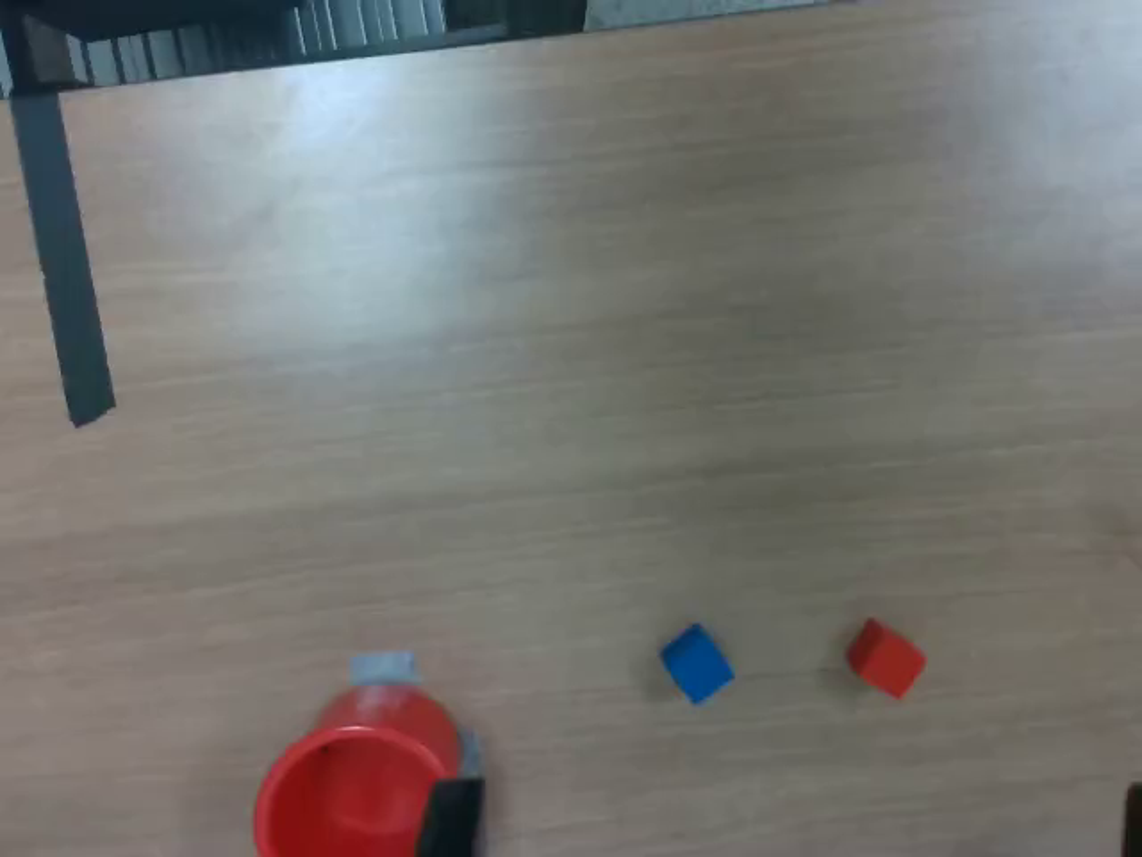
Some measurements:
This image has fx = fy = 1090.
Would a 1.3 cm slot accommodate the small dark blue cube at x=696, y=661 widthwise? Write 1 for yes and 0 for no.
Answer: 0
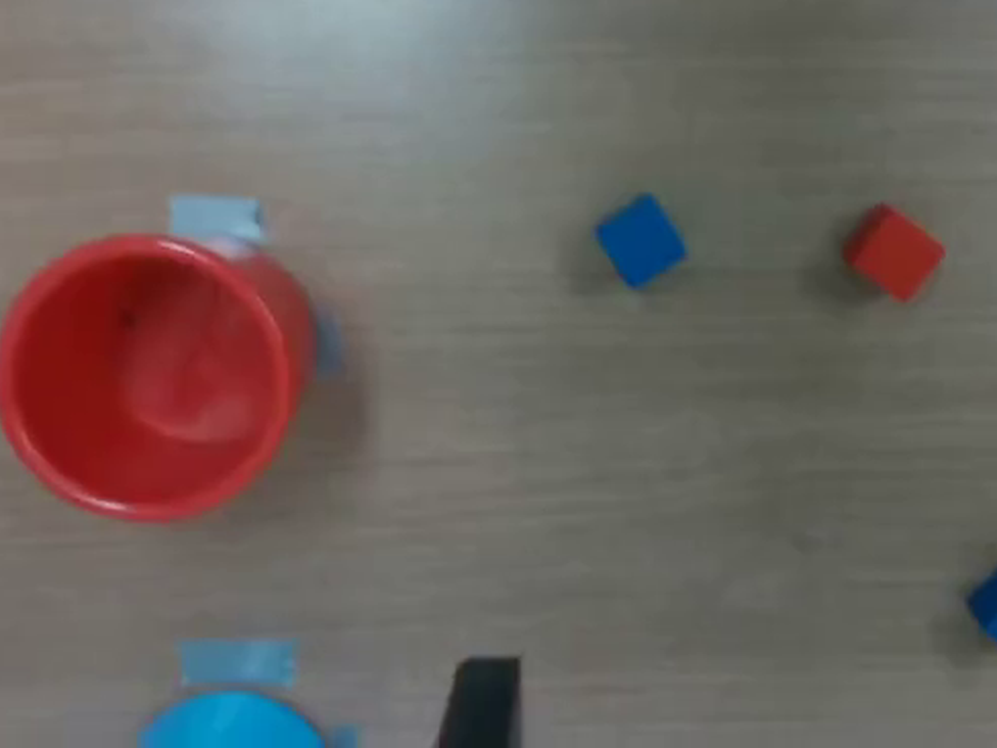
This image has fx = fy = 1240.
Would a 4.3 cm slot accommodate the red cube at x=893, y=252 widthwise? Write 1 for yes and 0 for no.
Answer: 1
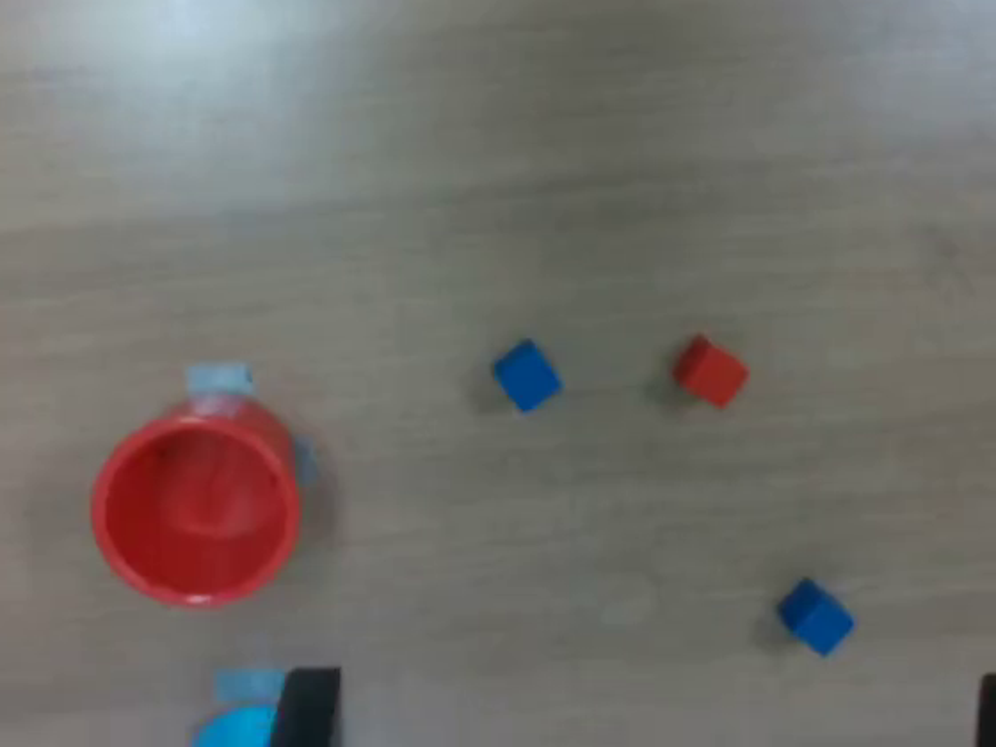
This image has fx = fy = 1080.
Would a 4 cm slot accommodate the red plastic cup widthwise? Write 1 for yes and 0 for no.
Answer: 0
